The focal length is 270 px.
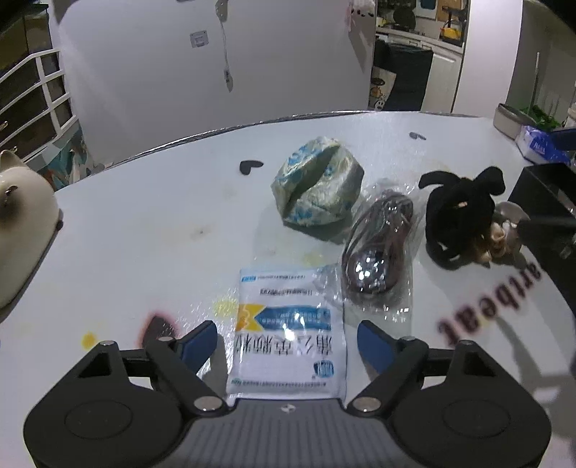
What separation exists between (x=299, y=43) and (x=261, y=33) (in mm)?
144

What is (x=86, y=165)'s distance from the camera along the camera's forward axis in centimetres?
69.3

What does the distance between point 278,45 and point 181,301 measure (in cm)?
95.1

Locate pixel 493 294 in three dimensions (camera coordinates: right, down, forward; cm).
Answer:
(17.1, 2.6, 17.4)

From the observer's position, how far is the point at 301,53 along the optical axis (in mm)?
754

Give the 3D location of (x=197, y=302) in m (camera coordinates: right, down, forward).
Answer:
(-0.063, 0.027, 0.178)

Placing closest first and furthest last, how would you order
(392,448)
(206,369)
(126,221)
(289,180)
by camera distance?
(392,448), (206,369), (289,180), (126,221)

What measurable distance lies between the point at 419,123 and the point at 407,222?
30.9cm

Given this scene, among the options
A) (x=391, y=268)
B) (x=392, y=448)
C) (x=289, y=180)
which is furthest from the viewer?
(x=289, y=180)

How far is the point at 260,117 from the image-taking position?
2.992 feet

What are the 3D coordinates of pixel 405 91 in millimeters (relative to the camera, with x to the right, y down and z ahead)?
(577, -843, 1025)

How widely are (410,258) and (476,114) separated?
196.4 centimetres

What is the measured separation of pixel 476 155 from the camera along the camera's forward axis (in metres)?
0.32

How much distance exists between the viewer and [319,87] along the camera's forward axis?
0.88m

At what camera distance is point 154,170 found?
29.2 cm

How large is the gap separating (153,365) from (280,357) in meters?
0.08

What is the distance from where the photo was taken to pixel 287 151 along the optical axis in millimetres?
301

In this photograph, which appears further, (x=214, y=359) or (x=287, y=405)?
(x=214, y=359)

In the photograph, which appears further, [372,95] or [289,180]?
[372,95]

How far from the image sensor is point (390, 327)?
0.538ft

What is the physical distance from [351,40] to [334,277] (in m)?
1.06

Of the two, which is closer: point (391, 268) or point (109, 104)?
point (391, 268)

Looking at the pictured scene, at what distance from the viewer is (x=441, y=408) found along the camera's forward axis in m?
0.05
